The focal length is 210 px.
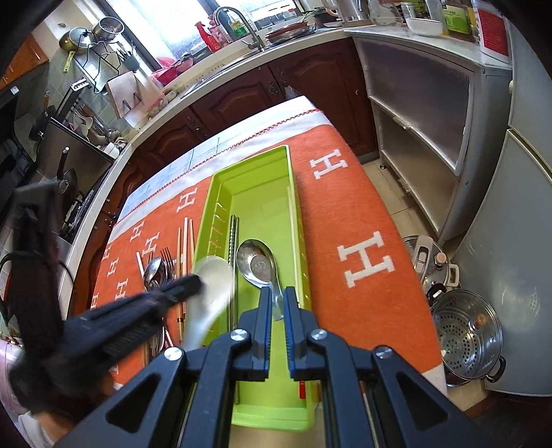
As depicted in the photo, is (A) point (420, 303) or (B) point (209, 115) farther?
(B) point (209, 115)

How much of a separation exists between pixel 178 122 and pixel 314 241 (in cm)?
87.7

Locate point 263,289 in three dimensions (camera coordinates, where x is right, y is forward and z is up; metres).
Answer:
(-0.007, 0.114, -0.036)

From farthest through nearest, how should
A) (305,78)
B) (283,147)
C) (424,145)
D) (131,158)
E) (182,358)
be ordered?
(131,158) → (305,78) → (424,145) → (283,147) → (182,358)

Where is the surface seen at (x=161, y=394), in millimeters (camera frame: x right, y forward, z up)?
(-34, 41, -50)

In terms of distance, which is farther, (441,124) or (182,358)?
(441,124)

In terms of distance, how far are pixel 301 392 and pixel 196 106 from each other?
963 mm

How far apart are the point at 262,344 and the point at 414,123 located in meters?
0.740

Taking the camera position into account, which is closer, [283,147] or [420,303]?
[420,303]

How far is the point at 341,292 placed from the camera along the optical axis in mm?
178

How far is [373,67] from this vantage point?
0.575 m

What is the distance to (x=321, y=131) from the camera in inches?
13.06

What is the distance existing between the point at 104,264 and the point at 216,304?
50.3 cm

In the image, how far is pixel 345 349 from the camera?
0.066 metres

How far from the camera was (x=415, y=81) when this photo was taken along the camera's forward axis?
40.2 cm

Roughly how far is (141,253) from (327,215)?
0.363m

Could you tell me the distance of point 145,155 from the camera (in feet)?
2.865

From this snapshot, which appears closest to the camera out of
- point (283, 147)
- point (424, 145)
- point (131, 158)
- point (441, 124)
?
point (283, 147)

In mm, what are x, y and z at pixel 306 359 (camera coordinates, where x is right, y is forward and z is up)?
(11, 67, -50)

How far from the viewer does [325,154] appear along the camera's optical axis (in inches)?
11.50

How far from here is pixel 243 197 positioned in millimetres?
308

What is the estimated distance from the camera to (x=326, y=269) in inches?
7.79

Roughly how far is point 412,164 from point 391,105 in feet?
0.811
